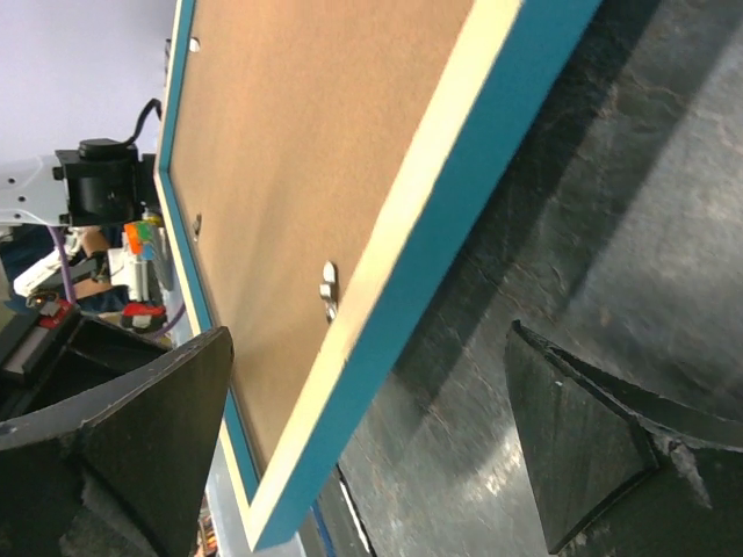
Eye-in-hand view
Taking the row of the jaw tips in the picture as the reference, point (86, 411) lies below it.
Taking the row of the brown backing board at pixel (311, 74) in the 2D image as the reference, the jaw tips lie below it.
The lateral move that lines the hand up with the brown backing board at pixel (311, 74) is 2.4 cm left.
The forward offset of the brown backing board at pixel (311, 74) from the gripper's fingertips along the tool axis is 12.2 cm.
